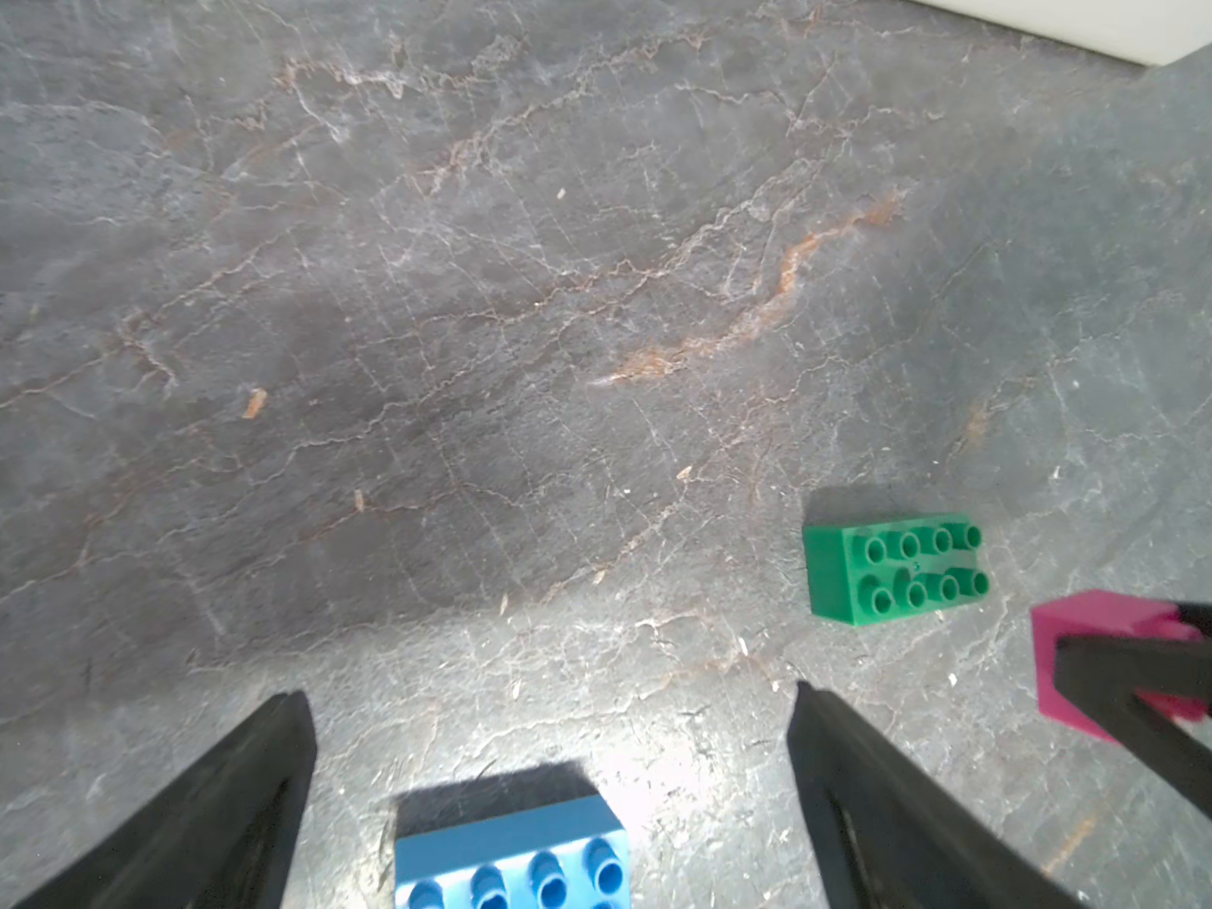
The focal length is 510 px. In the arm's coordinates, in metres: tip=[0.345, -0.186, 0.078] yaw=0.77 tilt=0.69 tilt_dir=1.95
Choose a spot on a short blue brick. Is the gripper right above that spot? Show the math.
Short blue brick: pixel (548, 857)
Going straight down, the gripper lands at: (479, 653)
Gap right in the picture ~ 0.016 m
Gap up in the picture ~ -0.048 m
Picture right, in the arm's axes = (cos(yaw), sin(yaw)) = (cos(0.77), sin(0.77)) = (0.718, 0.696)
Picture up, in the arm's axes = (-sin(yaw), cos(yaw)) = (-0.696, 0.718)
Move = gap right * picture right + gap up * picture up = 0.016 * (0.718, 0.696) + (-0.048) * (-0.696, 0.718) = (0.045, -0.023) m
New position = tip + move = (0.345, -0.186) + (0.045, -0.023) = (0.390, -0.209) m
Length of the move = sqrt(0.045**2 + (-0.023)**2) = 0.051 m
Lined up (within 0.02 m)? 0.051 >= 0.02, so no
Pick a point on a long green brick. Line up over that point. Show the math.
Long green brick: pixel (896, 570)
Going straight down, the gripper lands at: (479, 653)
Gap right in the picture ~ 0.147 m
Gap up in the picture ~ 0.021 m
Picture right, in the arm's axes = (cos(yaw), sin(yaw)) = (cos(0.77), sin(0.77)) = (0.718, 0.696)
Picture up, in the arm's axes = (-sin(yaw), cos(yaw)) = (-0.696, 0.718)
Move = gap right * picture right + gap up * picture up = 0.147 * (0.718, 0.696) + 0.021 * (-0.696, 0.718) = (0.091, 0.117) m
New position = tip + move = (0.345, -0.186) + (0.091, 0.117) = (0.436, -0.069) m
Length of the move = sqrt(0.091**2 + 0.117**2) = 0.148 m
Already lined up (within 0.02 m)? 0.148 >= 0.02, so no
